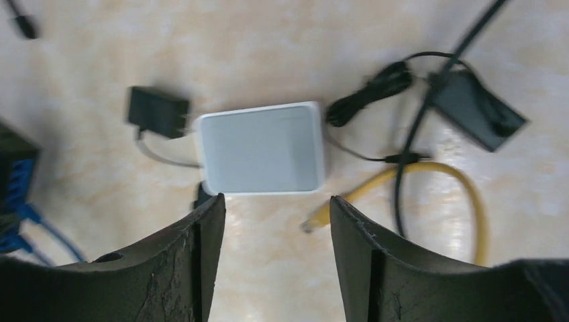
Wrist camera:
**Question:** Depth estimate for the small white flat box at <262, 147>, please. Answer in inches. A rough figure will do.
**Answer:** around 9 in

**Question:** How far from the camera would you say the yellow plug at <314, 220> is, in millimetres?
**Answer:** around 250 mm

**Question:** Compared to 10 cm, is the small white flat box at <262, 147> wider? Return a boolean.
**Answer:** false

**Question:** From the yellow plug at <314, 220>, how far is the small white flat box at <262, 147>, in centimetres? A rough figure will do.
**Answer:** around 8 cm

